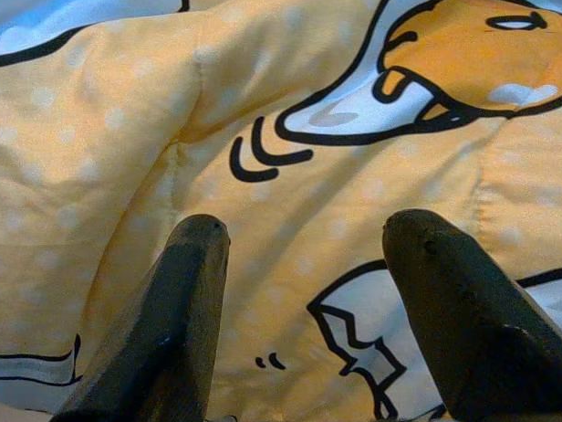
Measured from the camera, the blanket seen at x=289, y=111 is 8.2 inches away.
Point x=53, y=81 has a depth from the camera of 7.6 inches.
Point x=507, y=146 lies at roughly 7.8 inches from the camera.
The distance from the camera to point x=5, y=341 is 8.7 inches.
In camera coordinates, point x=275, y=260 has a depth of 8.2 inches.
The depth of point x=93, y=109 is 7.1 inches.
